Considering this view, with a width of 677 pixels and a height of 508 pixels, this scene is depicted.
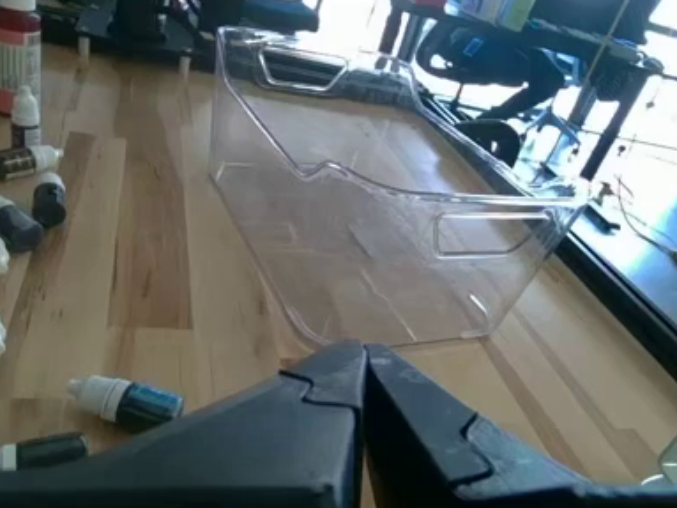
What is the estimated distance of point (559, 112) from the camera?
3.798 m

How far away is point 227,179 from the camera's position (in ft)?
1.427

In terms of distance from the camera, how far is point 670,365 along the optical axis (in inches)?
15.82

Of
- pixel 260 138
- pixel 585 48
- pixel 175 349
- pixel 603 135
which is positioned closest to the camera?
pixel 175 349

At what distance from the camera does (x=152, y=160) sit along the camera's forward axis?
1.459 ft

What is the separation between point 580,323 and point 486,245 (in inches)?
6.17

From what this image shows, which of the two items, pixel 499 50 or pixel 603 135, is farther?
pixel 603 135

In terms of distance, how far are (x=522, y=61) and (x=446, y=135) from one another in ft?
8.038

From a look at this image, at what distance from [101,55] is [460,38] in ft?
8.394

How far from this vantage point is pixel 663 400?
0.367m

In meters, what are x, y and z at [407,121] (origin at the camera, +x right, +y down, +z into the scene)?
(0.085, -0.166, 0.725)

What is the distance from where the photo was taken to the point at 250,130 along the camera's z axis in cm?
36.0

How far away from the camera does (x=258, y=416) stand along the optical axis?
0.069 metres

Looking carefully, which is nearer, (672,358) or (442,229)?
(442,229)

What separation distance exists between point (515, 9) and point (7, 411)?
243.4 centimetres

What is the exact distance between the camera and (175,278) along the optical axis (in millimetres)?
329

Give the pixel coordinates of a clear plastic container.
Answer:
(375, 213)

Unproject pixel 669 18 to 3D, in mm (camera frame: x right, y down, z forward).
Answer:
(2162, -1541, 3847)
